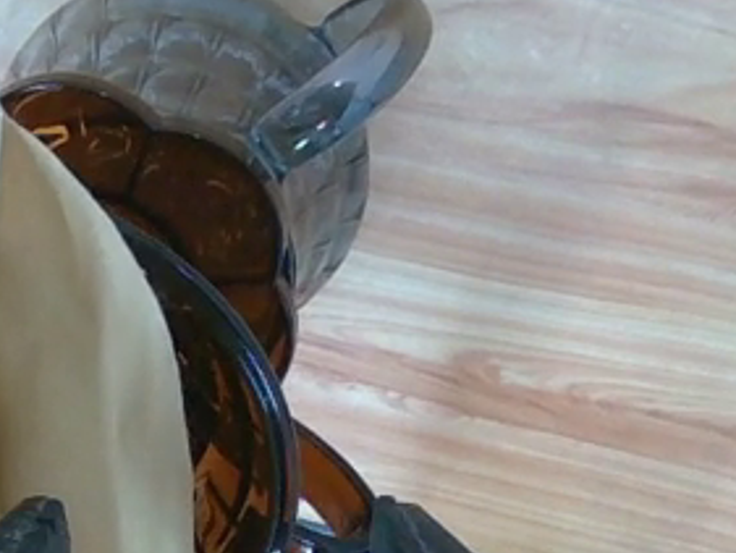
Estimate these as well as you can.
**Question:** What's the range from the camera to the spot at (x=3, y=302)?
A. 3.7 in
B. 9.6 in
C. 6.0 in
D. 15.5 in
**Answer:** C.

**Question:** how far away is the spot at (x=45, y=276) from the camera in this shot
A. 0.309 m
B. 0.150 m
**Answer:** B.

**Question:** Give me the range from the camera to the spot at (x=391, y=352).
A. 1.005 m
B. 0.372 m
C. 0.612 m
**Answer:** B.

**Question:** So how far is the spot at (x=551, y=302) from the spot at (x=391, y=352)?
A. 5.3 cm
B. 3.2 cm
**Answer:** A.

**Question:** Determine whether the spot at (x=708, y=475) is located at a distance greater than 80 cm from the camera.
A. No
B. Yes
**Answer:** A.

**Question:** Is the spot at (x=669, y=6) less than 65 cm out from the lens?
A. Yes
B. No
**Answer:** A.

